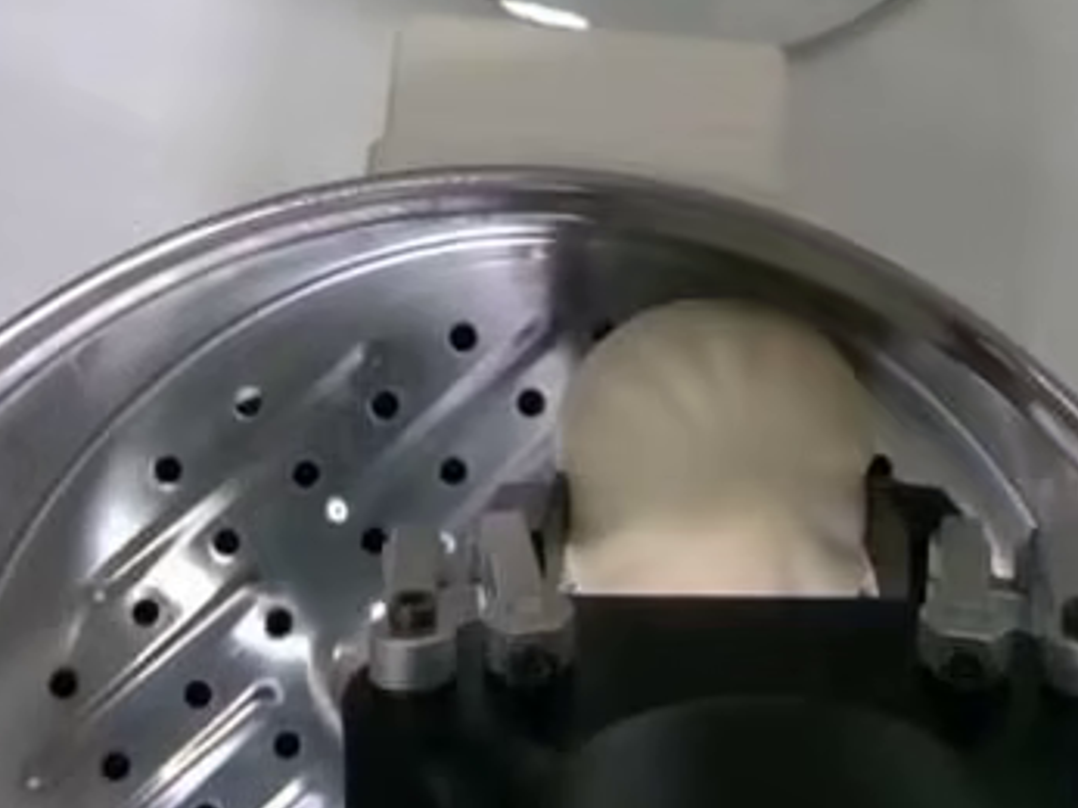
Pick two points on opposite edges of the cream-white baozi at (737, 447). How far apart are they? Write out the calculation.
True size ≈ 7.4 cm
Edge pixels: (560, 447), (877, 447)
Apparent size = 877 - 560 = 317 px
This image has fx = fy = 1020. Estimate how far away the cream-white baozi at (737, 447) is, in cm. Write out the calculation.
Depth = focal length * true size / apparent size = 1020 * 7.4 / 317 = 23.8 cm
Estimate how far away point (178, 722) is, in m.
0.24
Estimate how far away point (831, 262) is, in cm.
18.0
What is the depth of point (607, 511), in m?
0.23
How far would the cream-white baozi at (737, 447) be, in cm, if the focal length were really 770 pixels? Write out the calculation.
Depth = focal length * true size / apparent size = 770 * 7.4 / 317 = 18.0 cm
